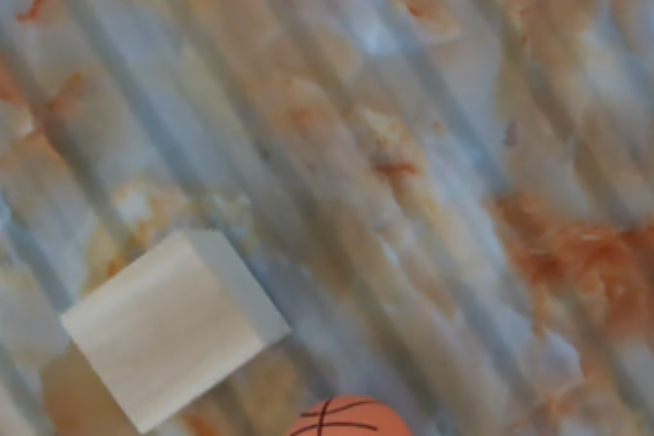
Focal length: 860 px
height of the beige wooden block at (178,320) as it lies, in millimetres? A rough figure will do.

63 mm

